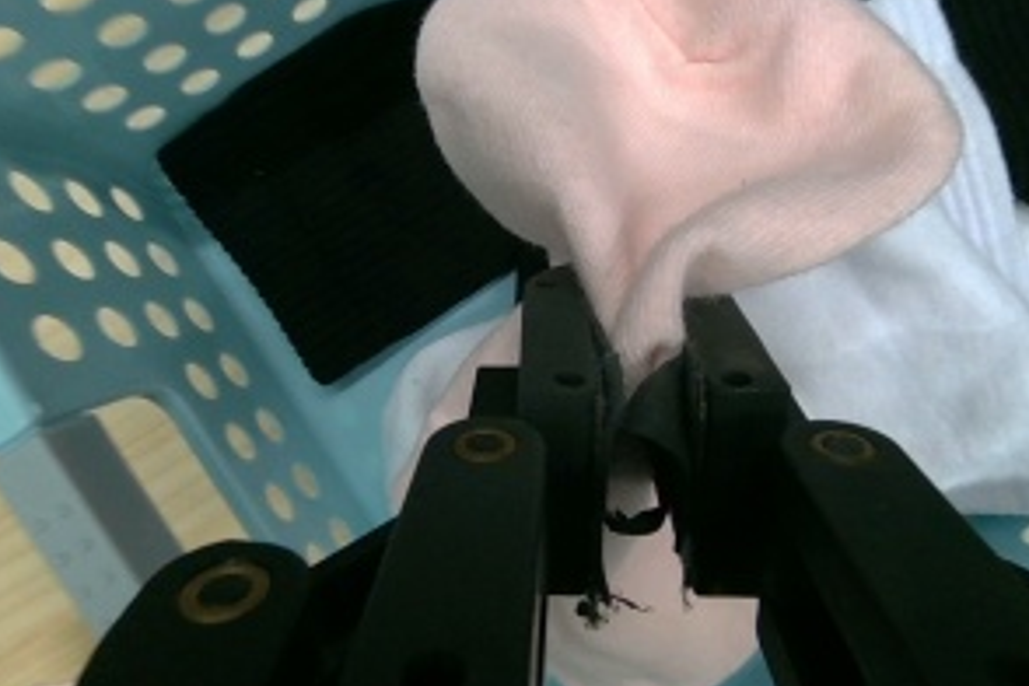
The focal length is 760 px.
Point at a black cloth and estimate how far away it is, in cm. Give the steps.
Position in the image: (309, 173)
Endpoints: (286, 61), (444, 308)
Span in the image = √((444 - 286)² + (308 - 61)²) = 293 px
Real span ≈ 7.1 cm
Depth = focal length · real span / span in the image = 760 · 7.1 / 293 = 18.4 cm
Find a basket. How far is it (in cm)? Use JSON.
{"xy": [8, 82], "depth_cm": 13.6}
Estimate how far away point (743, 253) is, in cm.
8.8
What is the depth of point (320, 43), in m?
0.18
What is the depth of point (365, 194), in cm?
18.7
